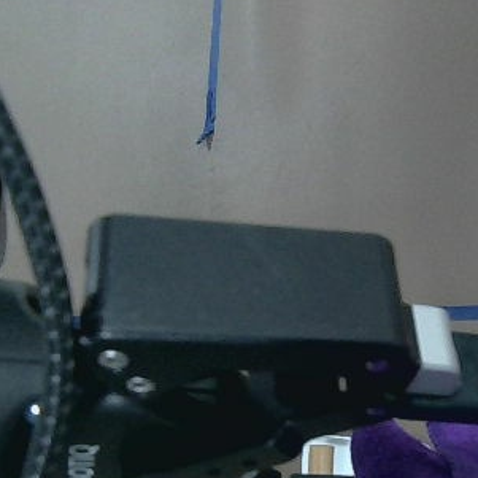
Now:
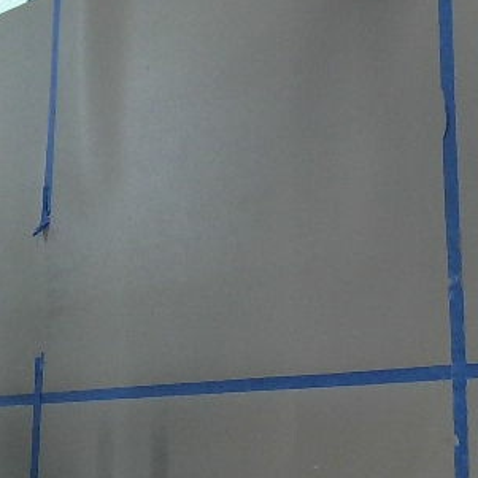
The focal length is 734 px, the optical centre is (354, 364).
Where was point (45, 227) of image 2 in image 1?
[209, 136]
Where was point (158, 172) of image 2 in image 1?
[344, 75]
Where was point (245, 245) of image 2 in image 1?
[449, 158]
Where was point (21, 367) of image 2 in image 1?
hidden
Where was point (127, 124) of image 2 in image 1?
[307, 21]
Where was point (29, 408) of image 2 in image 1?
hidden
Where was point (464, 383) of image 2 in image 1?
out of view
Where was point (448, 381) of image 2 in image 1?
out of view
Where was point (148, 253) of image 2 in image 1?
[331, 165]
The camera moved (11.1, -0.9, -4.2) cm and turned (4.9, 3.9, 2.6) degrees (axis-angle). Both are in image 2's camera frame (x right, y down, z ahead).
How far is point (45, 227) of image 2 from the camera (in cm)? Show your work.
In image 1: (209, 136)
Lens distortion: small
Without the rotation = (209, 136) rotated by (-4.9, -3.9, -2.6) degrees = (151, 208)
Disparity in x = 151 - 45 = 106 px
Pixels from centre = 151 - 354 = -203 px
Depth = (focal length * move right - pixels from centre * move ahead) / disparity = (734 * 11.1 - (-203) * (-4.2)) / 106 = (8147.4 - 852.6) / 106 = 7294.8 / 106 = 68.8 cm
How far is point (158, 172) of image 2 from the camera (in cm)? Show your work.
In image 1: (344, 75)
Lens distortion: small
Without the rotation = (344, 75) rotated by (-4.9, -3.9, -2.6) degrees = (284, 146)
Disparity in x = 284 - 158 = 126 px
Pixels from centre = 284 - 354 = -70 px
Depth = (focal length * move right - pixels from centre * move ahead) / disparity = (734 * 11.1 - (-70) * (-4.2)) / 126 = (8147.4 - 294) / 126 = 7853.4 / 126 = 62.3 cm
